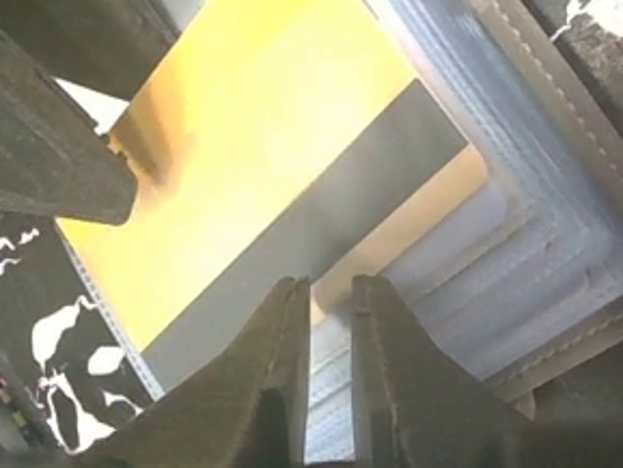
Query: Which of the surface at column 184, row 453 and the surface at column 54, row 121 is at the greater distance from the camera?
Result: the surface at column 54, row 121
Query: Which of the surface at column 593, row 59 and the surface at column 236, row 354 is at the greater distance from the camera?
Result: the surface at column 593, row 59
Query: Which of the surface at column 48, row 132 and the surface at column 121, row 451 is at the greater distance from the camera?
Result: the surface at column 48, row 132
